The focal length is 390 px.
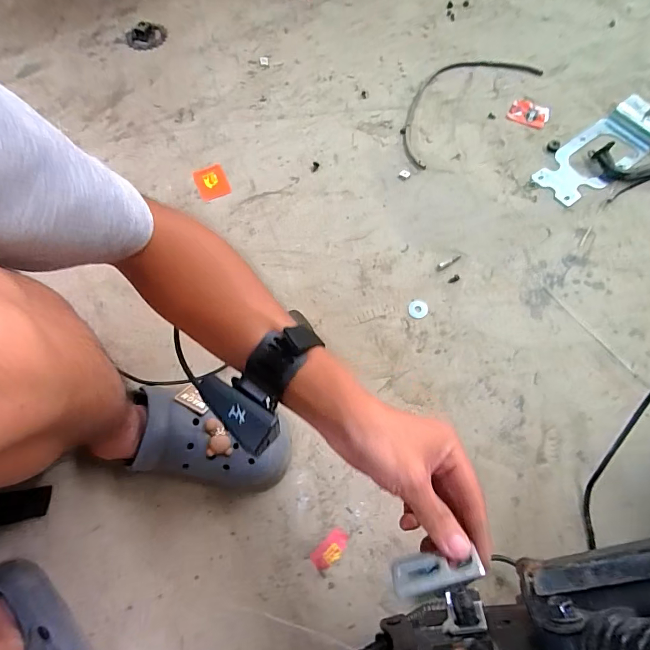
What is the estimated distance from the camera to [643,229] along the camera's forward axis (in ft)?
2.001

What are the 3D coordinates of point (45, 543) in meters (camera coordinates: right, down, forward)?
(-0.331, 0.260, 0.462)

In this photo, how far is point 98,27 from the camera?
78.4cm

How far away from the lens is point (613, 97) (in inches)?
28.15

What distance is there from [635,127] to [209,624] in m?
0.976

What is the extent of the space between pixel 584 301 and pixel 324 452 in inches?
17.11

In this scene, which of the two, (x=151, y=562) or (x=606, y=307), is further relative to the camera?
(x=606, y=307)

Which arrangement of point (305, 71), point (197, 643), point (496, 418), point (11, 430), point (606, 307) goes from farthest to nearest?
point (305, 71) → point (606, 307) → point (496, 418) → point (197, 643) → point (11, 430)

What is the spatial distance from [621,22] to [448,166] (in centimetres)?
53.4

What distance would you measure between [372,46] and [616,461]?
82.1 cm

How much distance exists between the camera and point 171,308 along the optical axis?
1.024 ft

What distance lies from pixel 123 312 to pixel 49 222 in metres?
0.393

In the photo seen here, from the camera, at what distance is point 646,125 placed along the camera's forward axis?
0.670 meters

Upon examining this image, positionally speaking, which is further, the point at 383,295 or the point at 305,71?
the point at 305,71

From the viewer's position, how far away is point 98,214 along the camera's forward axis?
0.803ft

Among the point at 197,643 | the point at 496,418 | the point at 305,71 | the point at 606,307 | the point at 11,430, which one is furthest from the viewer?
the point at 305,71

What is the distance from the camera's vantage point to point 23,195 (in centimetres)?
20.0

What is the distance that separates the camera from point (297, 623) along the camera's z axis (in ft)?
1.403

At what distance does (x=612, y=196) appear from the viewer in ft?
2.087

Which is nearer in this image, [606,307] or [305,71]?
[606,307]

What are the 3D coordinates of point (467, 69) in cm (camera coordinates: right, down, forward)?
(27.6, -49.4, 75.2)

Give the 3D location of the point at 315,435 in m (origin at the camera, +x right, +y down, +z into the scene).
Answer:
(-0.012, 0.142, 0.501)

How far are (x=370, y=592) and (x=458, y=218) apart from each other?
0.536 meters
